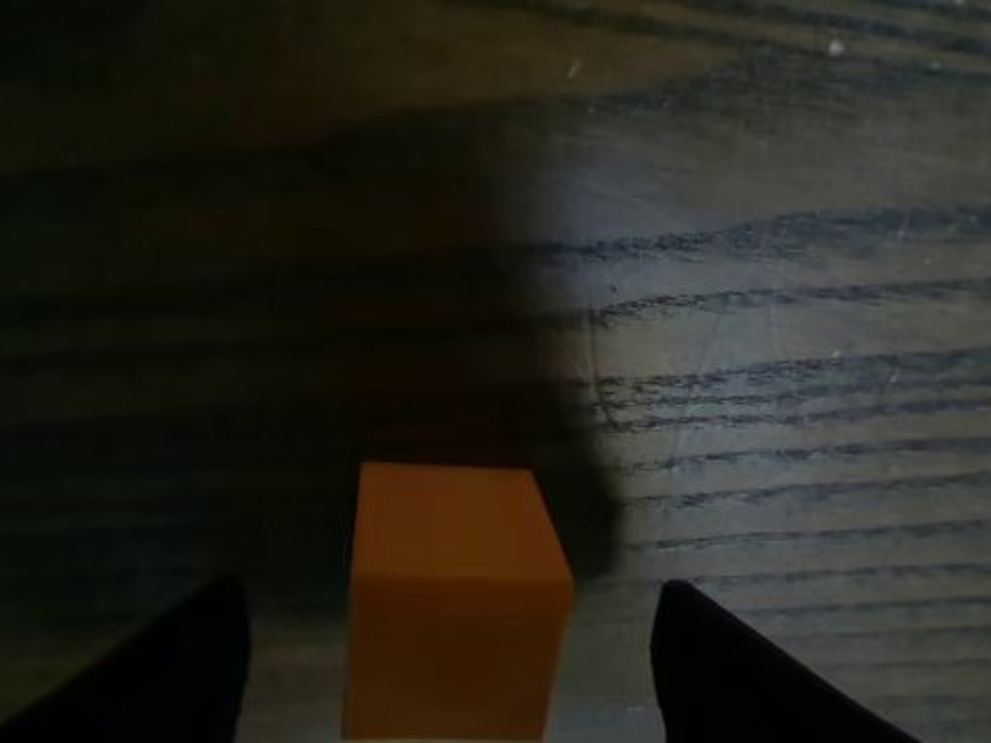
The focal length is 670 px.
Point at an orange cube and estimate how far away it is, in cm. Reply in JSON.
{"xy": [459, 564], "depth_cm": 7.7}
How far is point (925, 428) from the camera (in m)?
0.104
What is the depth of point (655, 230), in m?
0.089
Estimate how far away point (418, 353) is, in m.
0.093
